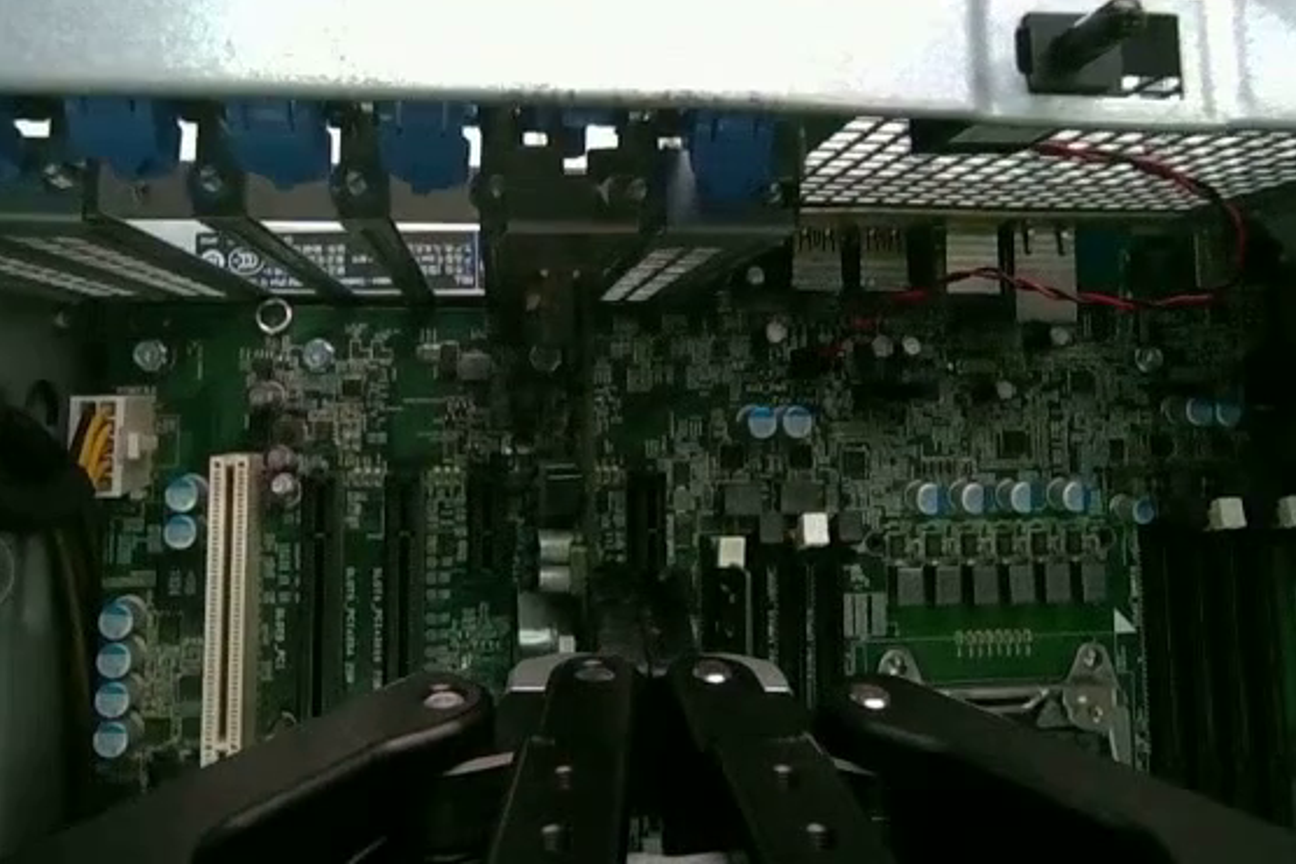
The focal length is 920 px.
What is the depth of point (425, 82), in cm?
9.2
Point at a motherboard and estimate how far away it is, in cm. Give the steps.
Location: (821, 485)
Endpoints: (104, 549), (1153, 518)
Size in pixels = √((1153 - 104)² + (549 - 518)²) = 1049 px
True size ≈ 27.3 cm
Distance = focal length · true size / size in pixels = 920 · 27.3 / 1049 = 23.9 cm
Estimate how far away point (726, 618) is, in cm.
23.1
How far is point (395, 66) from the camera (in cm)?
9.2
